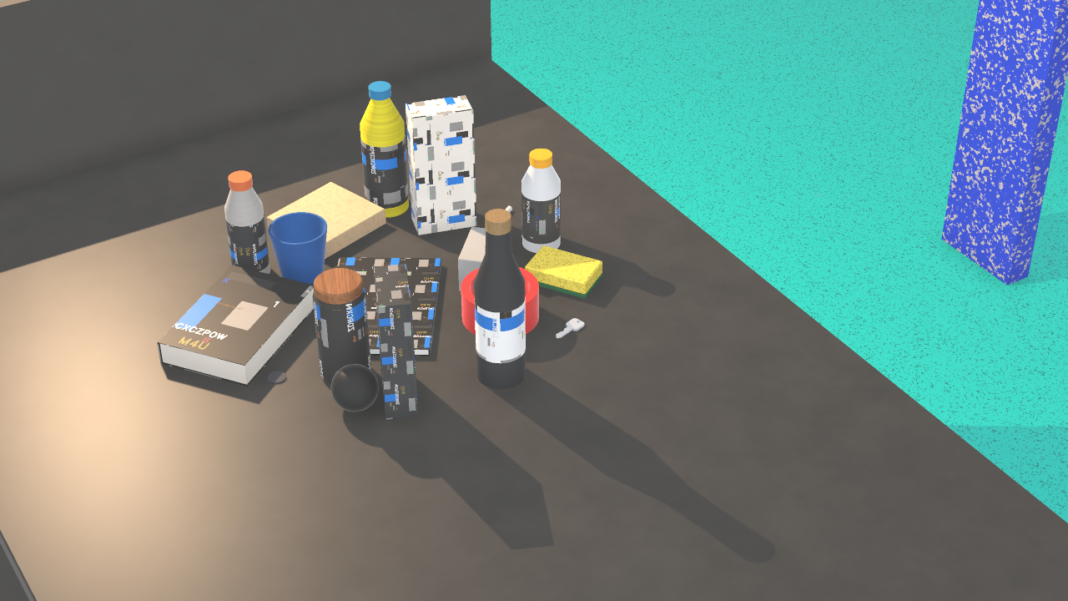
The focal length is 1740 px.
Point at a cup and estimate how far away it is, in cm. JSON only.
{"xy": [299, 245], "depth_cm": 223.0}
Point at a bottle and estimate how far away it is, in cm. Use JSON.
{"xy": [541, 203], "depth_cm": 230.1}
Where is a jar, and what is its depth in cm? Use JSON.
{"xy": [340, 320], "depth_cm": 205.2}
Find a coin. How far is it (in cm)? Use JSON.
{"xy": [276, 376], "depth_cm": 213.0}
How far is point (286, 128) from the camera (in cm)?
262.1
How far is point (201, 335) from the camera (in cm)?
214.7
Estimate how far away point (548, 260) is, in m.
2.290
